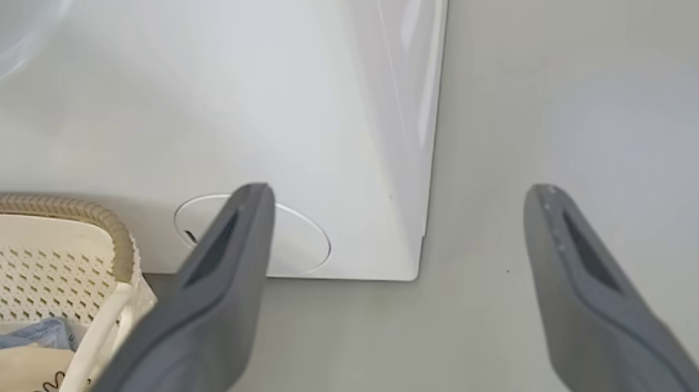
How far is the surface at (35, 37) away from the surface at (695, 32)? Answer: My estimate is 56.7cm.
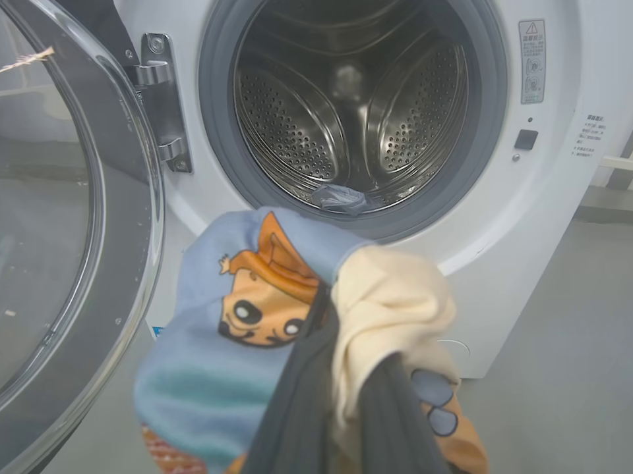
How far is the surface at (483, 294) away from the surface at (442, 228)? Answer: My estimate is 12.8cm.
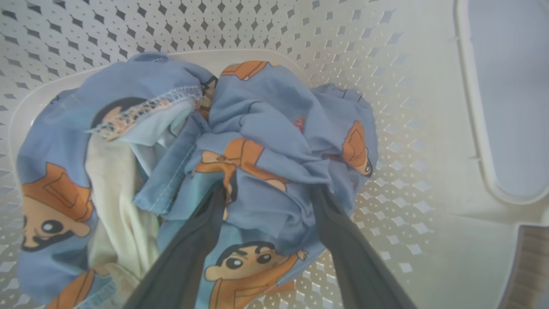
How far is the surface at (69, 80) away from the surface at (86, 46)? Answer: My estimate is 3.2cm.
